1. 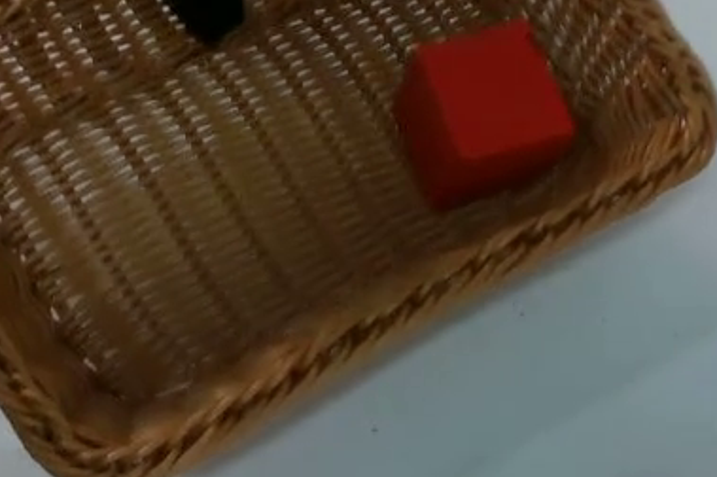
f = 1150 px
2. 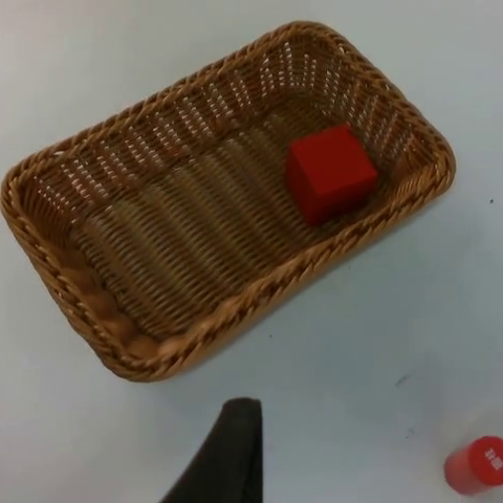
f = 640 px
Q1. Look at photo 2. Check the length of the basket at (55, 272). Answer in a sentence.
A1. It measures roughly 29.7 centimetres.

